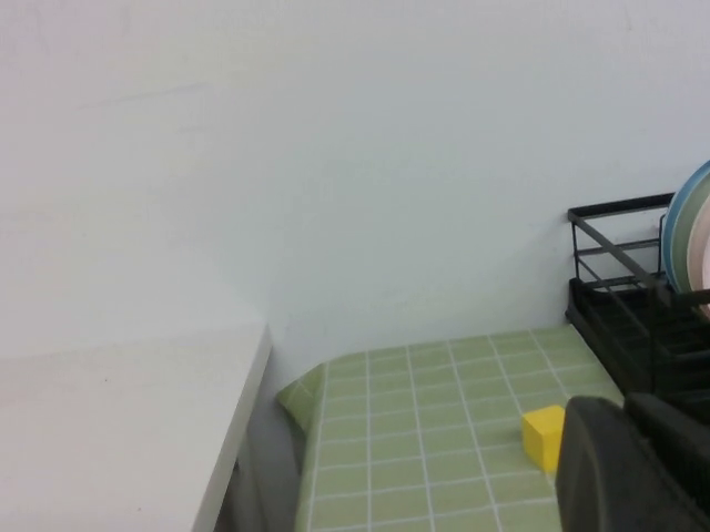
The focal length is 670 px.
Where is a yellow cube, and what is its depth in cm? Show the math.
Position in the image: (543, 436)
Endpoints: (543, 408), (543, 471)
Span in pixels = 471 - 408 = 63 px
Physical span ~ 5.3 cm
Distance = focal length * physical span / span in pixels = 670 * 5.3 / 63 = 56.4 cm
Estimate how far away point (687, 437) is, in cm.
9.4
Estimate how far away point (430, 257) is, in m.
0.823
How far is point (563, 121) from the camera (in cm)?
75.9
